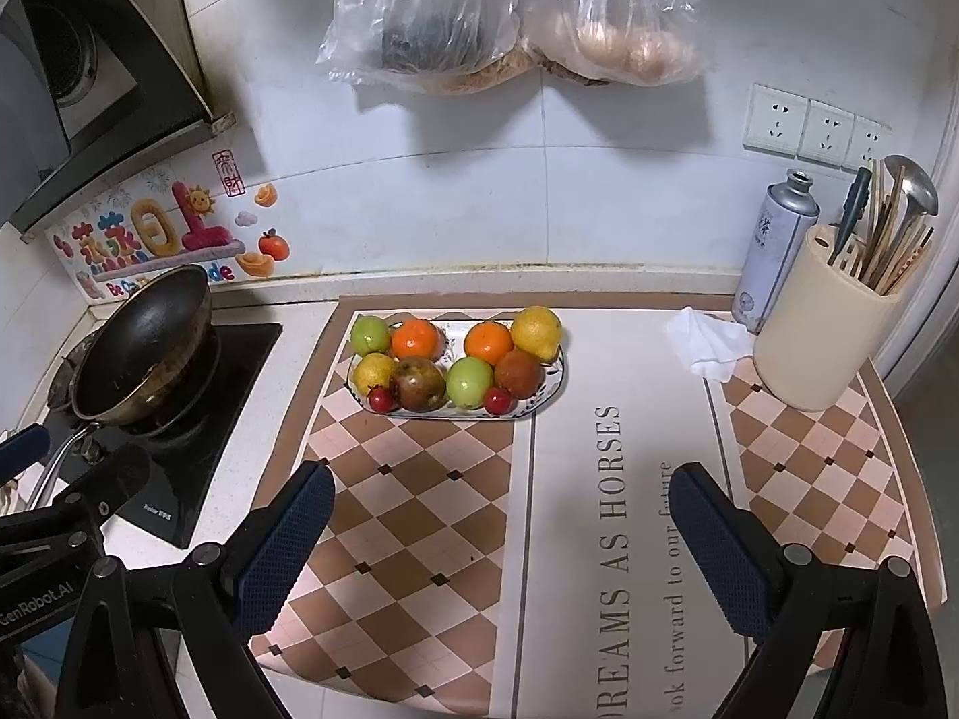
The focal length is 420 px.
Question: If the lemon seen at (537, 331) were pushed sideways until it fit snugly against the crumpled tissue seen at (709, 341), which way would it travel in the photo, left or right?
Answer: Right

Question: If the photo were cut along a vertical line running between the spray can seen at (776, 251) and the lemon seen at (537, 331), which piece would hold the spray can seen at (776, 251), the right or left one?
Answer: Right

